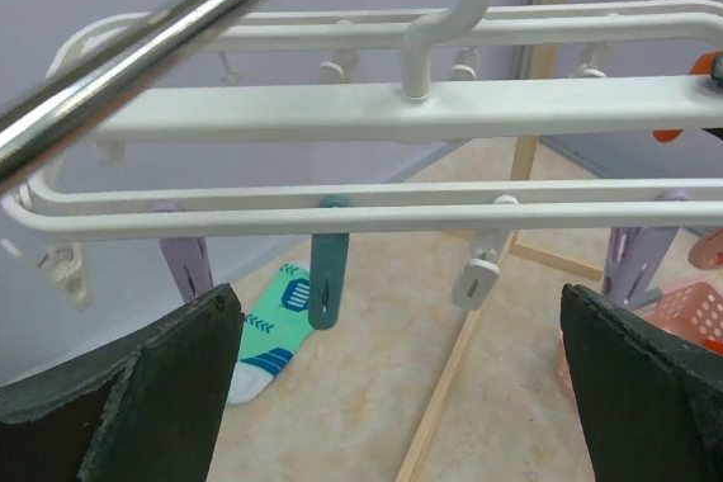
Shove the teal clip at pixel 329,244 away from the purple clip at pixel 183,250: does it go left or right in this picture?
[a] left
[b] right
b
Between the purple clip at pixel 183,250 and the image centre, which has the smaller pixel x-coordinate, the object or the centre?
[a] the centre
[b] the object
b
